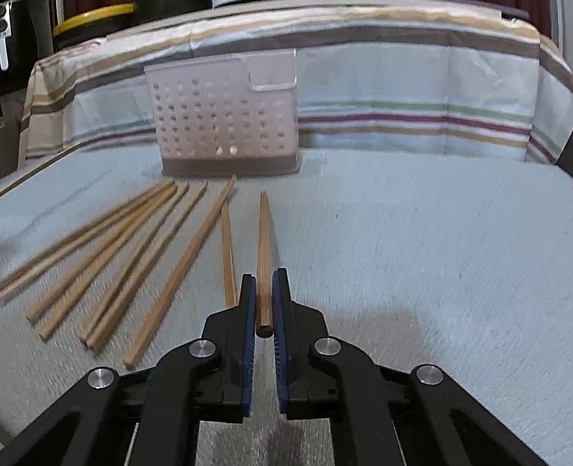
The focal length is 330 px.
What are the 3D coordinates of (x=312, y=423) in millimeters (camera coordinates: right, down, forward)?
(13, 87, 131)

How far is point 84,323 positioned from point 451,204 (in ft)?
1.071

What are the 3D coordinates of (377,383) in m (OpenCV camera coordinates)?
(0.021, 0.035, 0.068)

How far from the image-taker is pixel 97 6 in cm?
90.7

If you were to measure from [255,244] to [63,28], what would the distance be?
895mm

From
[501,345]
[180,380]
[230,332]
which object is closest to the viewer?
[180,380]

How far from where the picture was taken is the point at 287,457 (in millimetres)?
117

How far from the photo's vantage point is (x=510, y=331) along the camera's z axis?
158 mm

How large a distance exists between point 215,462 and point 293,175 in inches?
12.26

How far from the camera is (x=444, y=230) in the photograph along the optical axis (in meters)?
0.256

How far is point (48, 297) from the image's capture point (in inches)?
7.82

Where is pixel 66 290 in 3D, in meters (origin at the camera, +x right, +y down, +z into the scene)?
(-0.168, 0.049, 0.210)

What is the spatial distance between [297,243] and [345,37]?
371 mm

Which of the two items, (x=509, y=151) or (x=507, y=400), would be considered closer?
(x=507, y=400)

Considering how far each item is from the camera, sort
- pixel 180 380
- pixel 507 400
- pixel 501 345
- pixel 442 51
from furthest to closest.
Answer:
pixel 442 51
pixel 501 345
pixel 507 400
pixel 180 380

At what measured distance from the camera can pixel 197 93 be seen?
34.4 centimetres

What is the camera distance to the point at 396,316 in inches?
7.22

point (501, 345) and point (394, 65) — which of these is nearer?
point (501, 345)

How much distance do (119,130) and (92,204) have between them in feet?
1.238

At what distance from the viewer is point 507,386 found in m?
0.128

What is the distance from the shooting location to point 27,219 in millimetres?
313

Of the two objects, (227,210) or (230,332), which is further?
(227,210)

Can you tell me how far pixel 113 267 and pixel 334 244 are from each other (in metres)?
0.177
